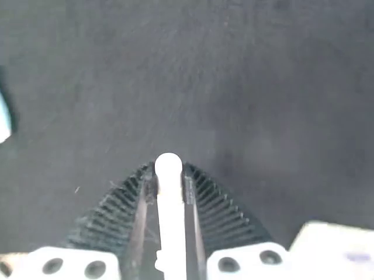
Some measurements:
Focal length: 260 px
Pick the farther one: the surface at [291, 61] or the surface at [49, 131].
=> surface at [49, 131]
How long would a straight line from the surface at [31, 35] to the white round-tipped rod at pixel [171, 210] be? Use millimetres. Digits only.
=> 115
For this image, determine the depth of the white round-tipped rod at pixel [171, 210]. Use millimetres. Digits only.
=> 129
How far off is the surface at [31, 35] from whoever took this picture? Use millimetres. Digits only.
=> 138
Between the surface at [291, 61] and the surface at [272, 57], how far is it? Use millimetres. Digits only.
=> 10
